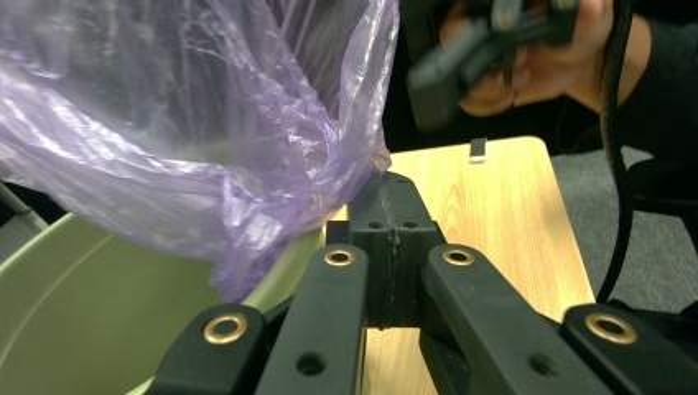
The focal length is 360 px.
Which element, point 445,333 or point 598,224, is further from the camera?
point 598,224

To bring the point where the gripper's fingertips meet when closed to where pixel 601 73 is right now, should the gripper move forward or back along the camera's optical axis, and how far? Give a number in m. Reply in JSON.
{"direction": "forward", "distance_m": 0.118}

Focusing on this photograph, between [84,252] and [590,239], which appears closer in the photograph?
[84,252]

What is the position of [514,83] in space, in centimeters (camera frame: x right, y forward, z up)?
(10.1, 21.8, 7.0)

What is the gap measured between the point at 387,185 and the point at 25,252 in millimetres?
254

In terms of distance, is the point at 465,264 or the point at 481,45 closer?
the point at 465,264

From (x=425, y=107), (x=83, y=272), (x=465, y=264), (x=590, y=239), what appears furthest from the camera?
(x=590, y=239)

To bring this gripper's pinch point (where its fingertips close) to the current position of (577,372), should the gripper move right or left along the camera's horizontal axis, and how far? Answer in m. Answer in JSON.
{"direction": "right", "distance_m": 0.022}

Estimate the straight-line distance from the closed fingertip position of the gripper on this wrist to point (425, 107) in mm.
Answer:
55

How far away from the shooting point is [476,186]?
45.1 cm

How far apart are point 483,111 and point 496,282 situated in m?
0.193

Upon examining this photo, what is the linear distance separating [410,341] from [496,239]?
0.144 metres

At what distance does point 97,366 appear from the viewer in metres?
0.251

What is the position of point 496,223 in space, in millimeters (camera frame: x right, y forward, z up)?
(163, 394, -28)

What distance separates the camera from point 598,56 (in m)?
0.221

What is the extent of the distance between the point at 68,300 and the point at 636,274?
3.803 feet

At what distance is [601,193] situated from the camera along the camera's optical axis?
111.0 cm

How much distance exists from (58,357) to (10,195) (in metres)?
1.906

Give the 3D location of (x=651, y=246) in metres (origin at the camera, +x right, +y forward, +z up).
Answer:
(0.821, 0.963, -0.131)

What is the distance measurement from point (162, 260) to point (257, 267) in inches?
7.68

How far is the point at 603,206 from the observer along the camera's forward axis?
3.518 feet

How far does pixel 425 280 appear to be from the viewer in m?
0.086

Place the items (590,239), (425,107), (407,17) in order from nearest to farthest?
1. (425,107)
2. (407,17)
3. (590,239)

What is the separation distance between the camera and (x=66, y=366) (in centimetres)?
23.1

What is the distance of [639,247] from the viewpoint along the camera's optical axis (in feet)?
3.174

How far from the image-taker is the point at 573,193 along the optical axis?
3.764 feet

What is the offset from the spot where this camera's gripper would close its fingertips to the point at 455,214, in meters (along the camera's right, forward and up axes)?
(0.116, 0.311, -0.013)
